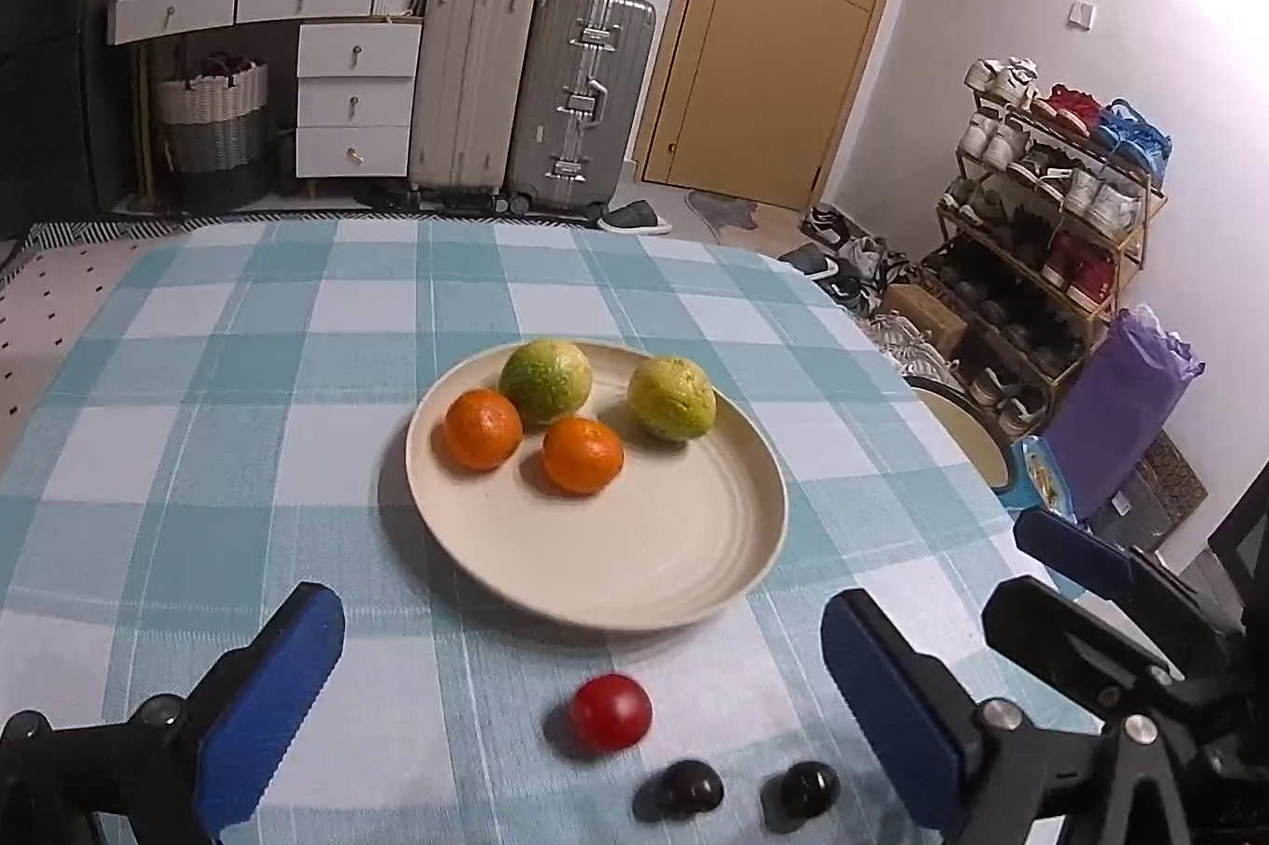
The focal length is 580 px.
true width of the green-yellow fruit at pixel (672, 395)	53 mm
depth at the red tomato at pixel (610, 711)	216 mm
